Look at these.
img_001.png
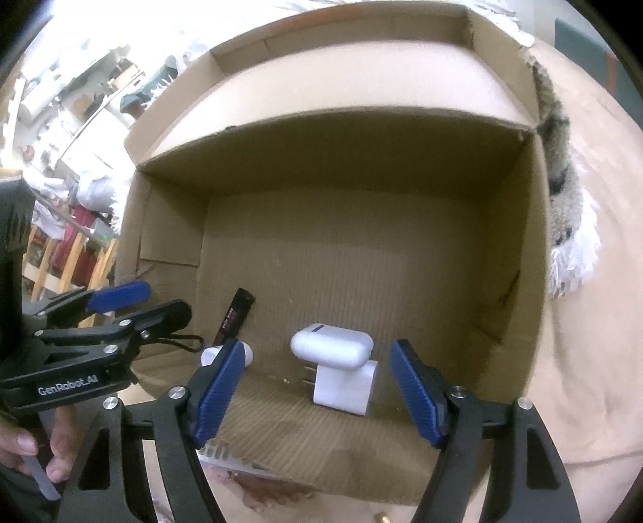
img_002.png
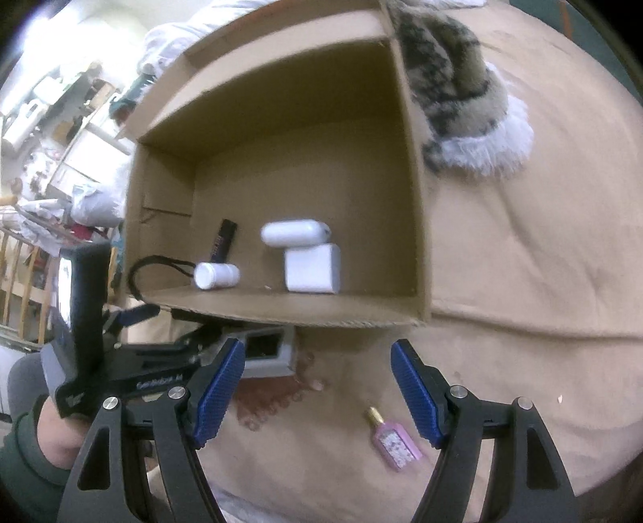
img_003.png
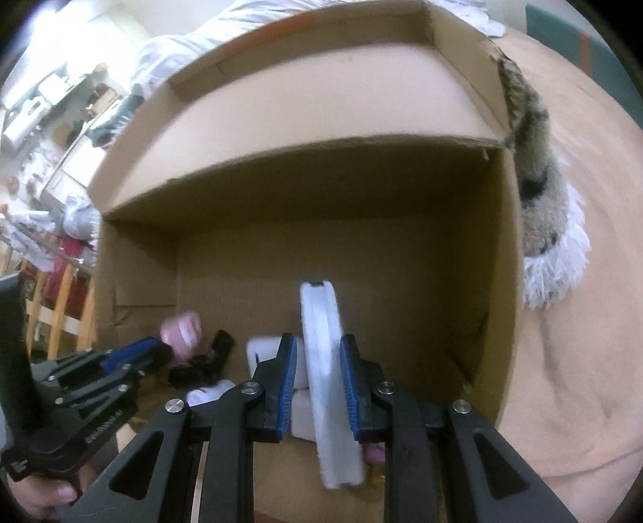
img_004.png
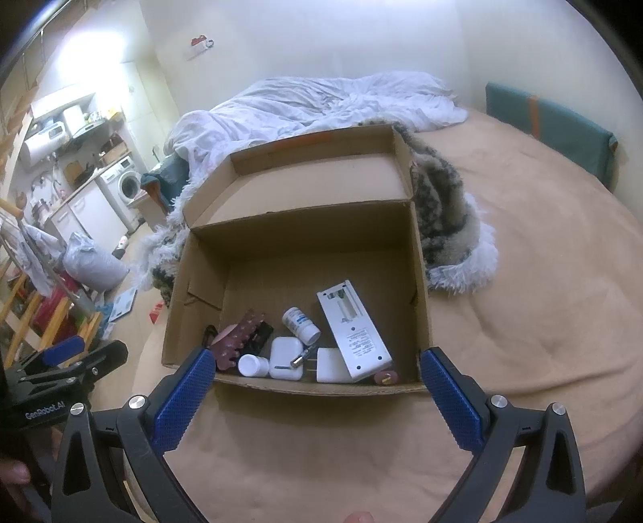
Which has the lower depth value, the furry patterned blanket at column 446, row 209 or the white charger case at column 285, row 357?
The white charger case.
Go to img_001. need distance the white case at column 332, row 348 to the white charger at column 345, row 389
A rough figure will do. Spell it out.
Four centimetres.
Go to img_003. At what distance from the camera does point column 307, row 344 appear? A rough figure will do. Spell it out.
Thirteen centimetres.
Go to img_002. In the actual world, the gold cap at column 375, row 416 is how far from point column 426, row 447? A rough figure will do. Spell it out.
Five centimetres.
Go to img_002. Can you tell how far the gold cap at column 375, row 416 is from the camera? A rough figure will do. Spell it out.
Seventeen centimetres.
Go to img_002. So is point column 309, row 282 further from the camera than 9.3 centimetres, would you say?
Yes.
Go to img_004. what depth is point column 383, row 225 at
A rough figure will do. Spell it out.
Twenty-eight centimetres.
